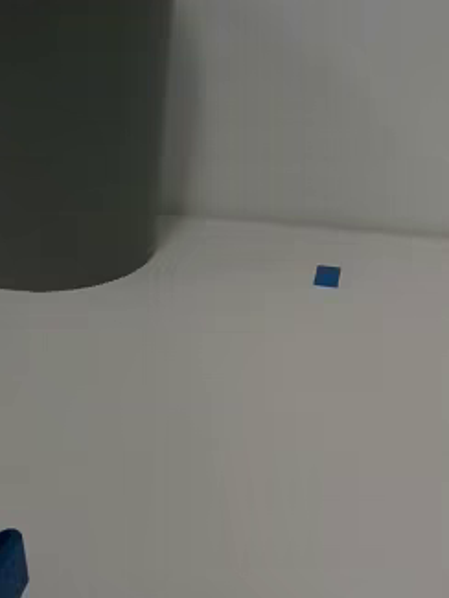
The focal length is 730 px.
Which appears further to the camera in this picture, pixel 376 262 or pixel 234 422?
pixel 376 262

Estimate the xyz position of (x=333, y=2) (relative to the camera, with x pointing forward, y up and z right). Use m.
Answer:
(0.578, 0.234, 0.087)

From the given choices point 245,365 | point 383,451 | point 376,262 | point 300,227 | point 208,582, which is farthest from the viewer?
point 300,227

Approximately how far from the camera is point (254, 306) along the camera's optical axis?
0.517 m

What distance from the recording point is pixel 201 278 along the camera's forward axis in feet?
1.826

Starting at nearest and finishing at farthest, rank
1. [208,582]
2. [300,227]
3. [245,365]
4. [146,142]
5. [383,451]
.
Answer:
[208,582] < [383,451] < [245,365] < [146,142] < [300,227]

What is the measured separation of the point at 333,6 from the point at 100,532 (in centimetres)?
44.7

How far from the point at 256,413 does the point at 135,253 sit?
207 mm

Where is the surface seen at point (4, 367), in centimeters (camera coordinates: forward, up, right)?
(43.8, -4.1, -12.9)

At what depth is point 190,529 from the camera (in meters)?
0.319

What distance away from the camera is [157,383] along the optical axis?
1.390 feet

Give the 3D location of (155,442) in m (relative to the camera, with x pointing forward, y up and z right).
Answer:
(0.375, -0.074, -0.035)

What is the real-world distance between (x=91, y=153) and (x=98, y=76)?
51 mm

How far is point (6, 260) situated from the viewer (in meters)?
0.520

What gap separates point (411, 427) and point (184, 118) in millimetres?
365

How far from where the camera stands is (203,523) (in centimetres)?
32.2

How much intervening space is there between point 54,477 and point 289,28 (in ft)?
1.350

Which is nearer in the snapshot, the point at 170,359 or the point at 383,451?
the point at 383,451

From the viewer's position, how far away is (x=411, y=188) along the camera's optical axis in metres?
0.636

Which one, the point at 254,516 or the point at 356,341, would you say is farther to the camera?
the point at 356,341

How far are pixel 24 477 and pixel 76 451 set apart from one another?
1.13 inches

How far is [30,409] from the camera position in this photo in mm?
399

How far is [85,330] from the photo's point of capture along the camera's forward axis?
1.575ft
